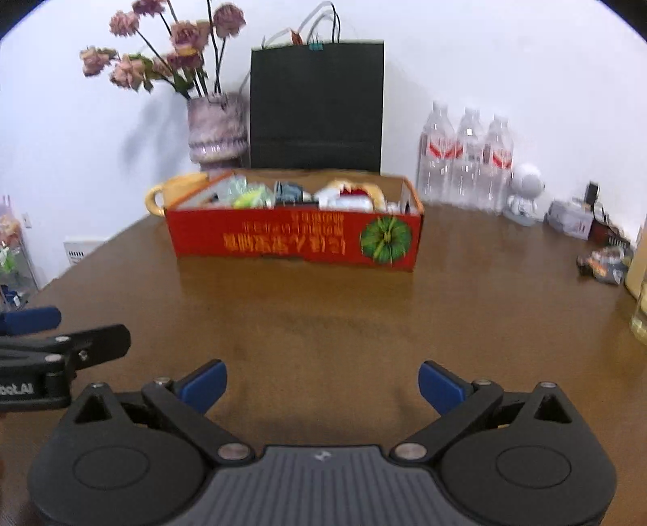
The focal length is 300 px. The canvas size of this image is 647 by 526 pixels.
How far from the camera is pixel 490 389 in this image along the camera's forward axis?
0.262ft

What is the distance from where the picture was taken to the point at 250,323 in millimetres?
262

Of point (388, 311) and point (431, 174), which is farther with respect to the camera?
point (431, 174)

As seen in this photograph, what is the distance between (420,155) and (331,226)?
0.364 metres

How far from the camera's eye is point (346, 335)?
250mm

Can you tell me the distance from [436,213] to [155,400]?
0.570m

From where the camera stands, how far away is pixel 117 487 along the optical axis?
3.6cm

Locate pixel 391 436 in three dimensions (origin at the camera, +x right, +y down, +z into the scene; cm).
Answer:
(4.2, 9.1, 16.9)

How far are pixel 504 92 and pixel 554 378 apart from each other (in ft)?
1.921

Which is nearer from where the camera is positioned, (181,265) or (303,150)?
(181,265)

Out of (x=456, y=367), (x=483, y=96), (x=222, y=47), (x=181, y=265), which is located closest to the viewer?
(x=456, y=367)

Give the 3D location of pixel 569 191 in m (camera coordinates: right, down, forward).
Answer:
(0.599, -0.243, 0.521)

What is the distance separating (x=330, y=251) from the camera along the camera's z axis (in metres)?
0.342

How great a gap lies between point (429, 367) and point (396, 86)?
59.7 centimetres

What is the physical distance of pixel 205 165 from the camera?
1.818 ft

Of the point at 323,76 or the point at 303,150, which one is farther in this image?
the point at 303,150

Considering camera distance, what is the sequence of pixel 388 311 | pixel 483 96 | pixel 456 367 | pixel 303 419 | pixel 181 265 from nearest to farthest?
1. pixel 303 419
2. pixel 456 367
3. pixel 388 311
4. pixel 181 265
5. pixel 483 96

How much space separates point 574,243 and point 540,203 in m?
0.149

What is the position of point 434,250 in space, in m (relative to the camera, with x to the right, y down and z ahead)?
(0.150, -0.055, 0.392)

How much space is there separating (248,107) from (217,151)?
139 mm

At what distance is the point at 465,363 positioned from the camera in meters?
0.219

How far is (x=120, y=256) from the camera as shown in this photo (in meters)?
0.387

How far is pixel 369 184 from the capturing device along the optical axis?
48.8 centimetres
